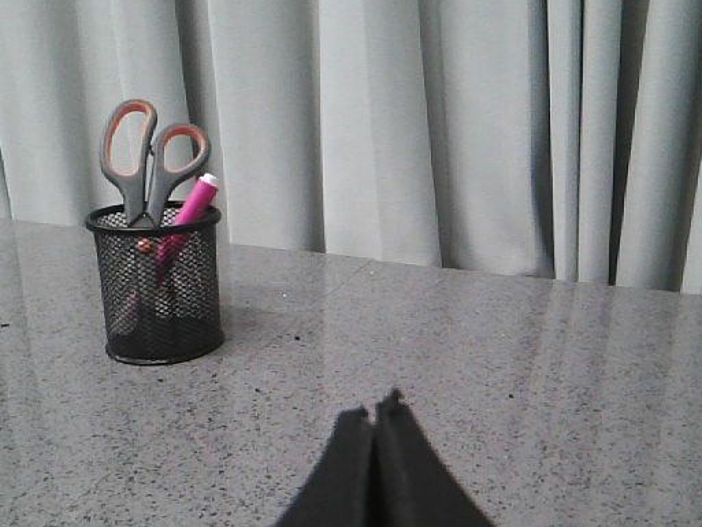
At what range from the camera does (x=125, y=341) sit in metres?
0.48

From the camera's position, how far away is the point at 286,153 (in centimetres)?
74.2

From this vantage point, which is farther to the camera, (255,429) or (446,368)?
(446,368)

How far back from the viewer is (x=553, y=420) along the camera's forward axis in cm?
39.3

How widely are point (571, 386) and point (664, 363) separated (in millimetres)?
84

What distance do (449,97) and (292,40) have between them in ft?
0.58

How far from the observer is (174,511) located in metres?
0.31

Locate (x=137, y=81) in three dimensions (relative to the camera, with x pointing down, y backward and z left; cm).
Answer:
(-19.9, -75.1, 23.3)

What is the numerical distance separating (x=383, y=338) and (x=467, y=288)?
0.473ft

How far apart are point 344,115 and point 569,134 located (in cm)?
22.4

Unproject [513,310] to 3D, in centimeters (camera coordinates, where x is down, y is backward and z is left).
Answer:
(4.0, -57.3, -14.1)

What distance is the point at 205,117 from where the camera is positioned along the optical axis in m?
0.78

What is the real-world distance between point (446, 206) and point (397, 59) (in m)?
0.16

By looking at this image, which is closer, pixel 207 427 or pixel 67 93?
pixel 207 427

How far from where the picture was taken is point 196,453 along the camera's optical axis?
0.36 metres

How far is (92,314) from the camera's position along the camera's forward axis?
1.844 feet

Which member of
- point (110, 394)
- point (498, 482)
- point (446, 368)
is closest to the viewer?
point (498, 482)

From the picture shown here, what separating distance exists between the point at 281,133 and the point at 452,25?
0.21 m

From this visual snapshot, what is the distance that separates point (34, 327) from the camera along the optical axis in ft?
1.75

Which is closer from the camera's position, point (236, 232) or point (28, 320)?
point (28, 320)

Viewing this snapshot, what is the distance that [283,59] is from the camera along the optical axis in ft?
2.36

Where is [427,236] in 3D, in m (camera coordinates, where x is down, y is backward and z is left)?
(-0.029, -0.708, -0.081)

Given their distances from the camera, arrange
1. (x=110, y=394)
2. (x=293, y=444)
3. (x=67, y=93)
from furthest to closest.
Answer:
1. (x=67, y=93)
2. (x=110, y=394)
3. (x=293, y=444)
